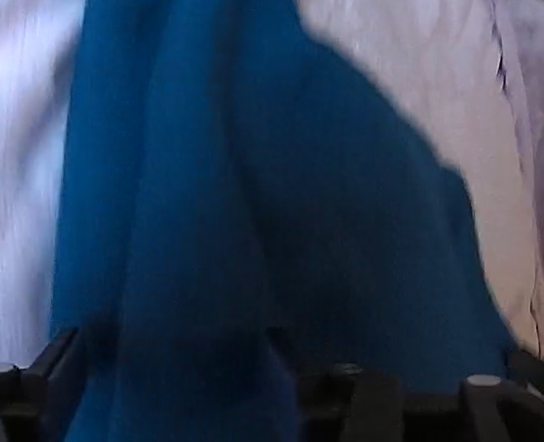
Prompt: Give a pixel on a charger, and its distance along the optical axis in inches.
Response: This photo doesn't show any charger.

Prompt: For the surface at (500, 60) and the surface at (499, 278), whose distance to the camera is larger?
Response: the surface at (500, 60)

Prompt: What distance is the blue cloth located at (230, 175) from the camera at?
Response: 7.2 inches

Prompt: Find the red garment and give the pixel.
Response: I don't see any red garment in this image.

